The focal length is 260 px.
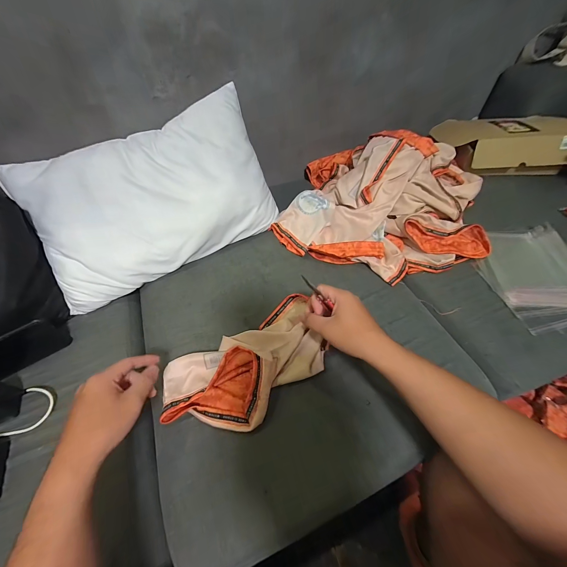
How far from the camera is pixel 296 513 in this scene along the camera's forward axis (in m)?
0.336

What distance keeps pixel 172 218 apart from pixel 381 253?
17.48 inches

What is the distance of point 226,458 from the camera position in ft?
1.184

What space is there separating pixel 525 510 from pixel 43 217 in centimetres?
78.1

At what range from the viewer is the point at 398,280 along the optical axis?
0.541m

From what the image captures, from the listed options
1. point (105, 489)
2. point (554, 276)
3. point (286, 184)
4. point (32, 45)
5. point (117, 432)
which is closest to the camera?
point (117, 432)

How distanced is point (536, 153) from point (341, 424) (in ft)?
2.996

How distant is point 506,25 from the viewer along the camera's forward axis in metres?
0.778

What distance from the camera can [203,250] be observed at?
58.1 centimetres

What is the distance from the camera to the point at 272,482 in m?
0.350

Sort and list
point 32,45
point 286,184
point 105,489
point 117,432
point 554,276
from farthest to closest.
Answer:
point 286,184
point 554,276
point 32,45
point 105,489
point 117,432

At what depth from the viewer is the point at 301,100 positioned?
67.7 cm

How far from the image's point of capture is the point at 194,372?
420 mm

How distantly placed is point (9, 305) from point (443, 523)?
70.6 cm

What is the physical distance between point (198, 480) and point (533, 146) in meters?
1.098

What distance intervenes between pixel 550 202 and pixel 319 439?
2.848 ft

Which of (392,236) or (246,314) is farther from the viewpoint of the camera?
(392,236)

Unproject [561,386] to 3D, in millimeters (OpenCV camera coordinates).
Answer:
(789, 293, 735)

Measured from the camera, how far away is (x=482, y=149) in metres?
0.788

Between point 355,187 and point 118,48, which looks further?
point 355,187

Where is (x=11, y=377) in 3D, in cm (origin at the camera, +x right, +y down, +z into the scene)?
(-47.1, 16.3, 44.7)

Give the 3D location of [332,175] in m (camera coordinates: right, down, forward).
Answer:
(0.138, -0.304, 0.730)

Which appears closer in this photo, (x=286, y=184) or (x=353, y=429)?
(x=353, y=429)
